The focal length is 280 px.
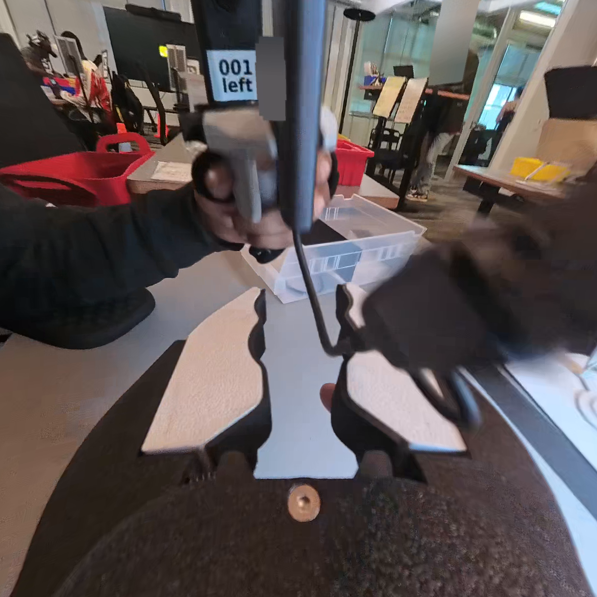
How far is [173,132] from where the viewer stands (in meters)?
2.997

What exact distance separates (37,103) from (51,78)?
157.12 inches

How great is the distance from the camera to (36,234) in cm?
30.6

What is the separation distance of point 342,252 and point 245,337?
0.354 meters

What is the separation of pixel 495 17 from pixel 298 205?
6.826 m

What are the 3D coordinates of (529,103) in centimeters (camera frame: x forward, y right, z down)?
(385.3, 319.0, -268.4)

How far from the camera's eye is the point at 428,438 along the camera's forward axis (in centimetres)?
6.2

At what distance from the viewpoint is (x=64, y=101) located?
10.649 ft

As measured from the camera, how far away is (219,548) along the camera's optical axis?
0.043 meters

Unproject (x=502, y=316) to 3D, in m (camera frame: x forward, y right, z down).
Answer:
(0.065, 0.049, 0.004)

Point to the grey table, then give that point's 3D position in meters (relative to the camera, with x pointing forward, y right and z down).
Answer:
(80, 406), at (0.271, -0.210, 0.105)

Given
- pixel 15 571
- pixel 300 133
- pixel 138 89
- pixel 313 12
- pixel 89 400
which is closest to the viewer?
pixel 313 12

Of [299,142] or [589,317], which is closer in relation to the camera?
[589,317]

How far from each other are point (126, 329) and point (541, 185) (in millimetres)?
2240

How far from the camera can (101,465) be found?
59mm

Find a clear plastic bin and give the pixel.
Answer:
(349, 249)

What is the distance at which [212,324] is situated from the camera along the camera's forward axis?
3.99 inches

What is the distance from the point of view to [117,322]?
348 millimetres

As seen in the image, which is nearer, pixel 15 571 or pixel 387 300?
pixel 387 300
